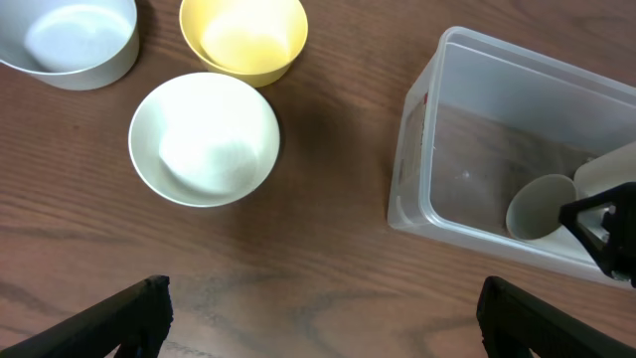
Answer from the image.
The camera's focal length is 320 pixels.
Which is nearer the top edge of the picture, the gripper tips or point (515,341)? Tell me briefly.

The gripper tips are nearer the top of the picture than point (515,341).

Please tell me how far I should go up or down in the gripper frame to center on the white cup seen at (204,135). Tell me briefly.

It's 2.6 centimetres down in the gripper's frame.

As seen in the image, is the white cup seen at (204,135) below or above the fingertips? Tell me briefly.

The white cup seen at (204,135) appears above the fingertips in the image.

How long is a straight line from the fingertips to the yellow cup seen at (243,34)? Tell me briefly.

The yellow cup seen at (243,34) is 33.1 centimetres away.

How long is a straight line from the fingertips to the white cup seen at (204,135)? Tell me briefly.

The white cup seen at (204,135) is 25.2 centimetres away.

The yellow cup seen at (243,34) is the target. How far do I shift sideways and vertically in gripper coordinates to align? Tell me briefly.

Move the gripper 8.3 centimetres left and 6.0 centimetres up.

